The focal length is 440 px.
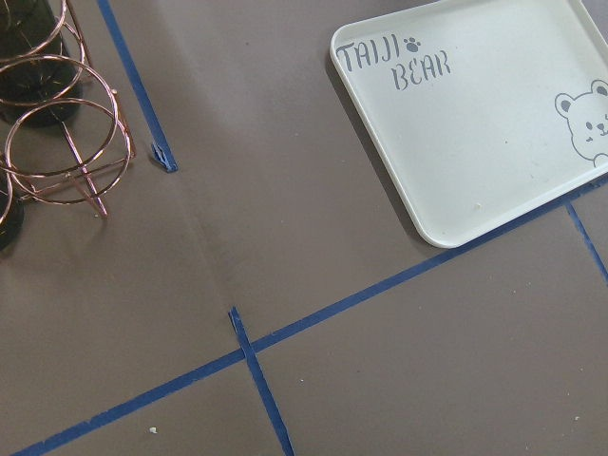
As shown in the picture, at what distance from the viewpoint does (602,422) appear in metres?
0.46

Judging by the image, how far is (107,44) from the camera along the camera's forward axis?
423mm

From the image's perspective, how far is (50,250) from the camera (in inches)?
14.47

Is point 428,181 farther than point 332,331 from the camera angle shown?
Yes

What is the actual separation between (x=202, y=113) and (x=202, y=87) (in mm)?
28

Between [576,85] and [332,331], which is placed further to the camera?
[576,85]

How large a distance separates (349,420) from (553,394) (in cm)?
22.1

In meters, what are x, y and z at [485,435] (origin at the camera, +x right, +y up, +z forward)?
(0.173, -0.196, 0.421)

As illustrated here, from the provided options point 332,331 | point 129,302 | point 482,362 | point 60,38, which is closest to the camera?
point 60,38

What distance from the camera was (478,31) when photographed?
54.1 cm

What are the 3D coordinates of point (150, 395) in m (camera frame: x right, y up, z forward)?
(-0.125, -0.135, 0.360)

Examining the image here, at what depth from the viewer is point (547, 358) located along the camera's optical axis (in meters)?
0.46

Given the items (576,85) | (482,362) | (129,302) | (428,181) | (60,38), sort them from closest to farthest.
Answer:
(60,38) → (129,302) → (482,362) → (428,181) → (576,85)

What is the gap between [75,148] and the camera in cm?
39.0

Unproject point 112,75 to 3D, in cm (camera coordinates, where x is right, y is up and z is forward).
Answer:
(-18.1, 14.6, 41.6)

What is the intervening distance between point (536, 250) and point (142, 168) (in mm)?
419

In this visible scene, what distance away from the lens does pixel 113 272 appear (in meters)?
0.38

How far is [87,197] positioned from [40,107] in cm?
8.6

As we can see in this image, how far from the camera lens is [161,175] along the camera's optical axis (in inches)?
15.95

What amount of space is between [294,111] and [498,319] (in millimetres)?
300

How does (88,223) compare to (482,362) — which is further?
(482,362)

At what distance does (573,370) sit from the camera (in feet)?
1.51

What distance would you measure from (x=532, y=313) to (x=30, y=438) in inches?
18.63
